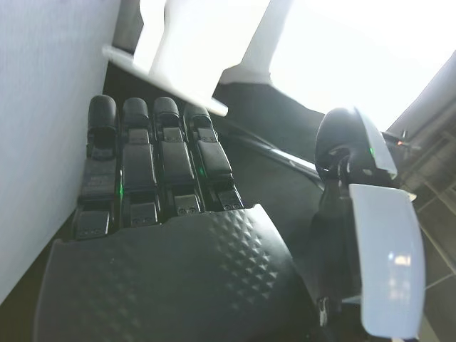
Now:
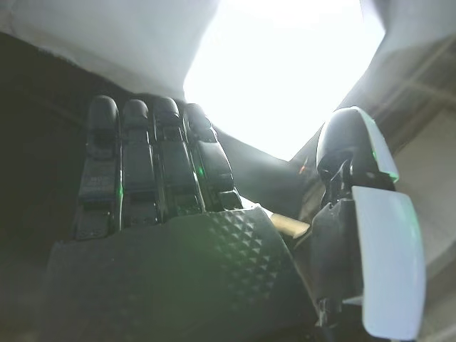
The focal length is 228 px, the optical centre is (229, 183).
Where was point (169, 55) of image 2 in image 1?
[247, 56]
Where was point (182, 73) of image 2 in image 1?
[260, 70]
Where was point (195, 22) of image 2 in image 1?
[270, 19]
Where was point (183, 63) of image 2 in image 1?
[261, 61]
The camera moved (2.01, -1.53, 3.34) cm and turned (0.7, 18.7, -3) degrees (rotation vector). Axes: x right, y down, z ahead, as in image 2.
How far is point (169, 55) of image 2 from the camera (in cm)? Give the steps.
Same point in image 1: (247, 56)
Lens distortion: small
Corrected for the turn = (247, 56) rotated by (-0.7, -18.7, 3) degrees = (178, 56)
Disparity in x = 178 - 169 = 9 px, too small to triangulate
Estimated depth ≈ 54.2 cm
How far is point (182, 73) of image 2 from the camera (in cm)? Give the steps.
Same point in image 1: (260, 70)
Lens distortion: small
Corrected for the turn = (260, 70) rotated by (-0.7, -18.7, 3) degrees = (191, 73)
Disparity in x = 191 - 182 = 9 px, too small to triangulate
Estimated depth ≈ 57.8 cm
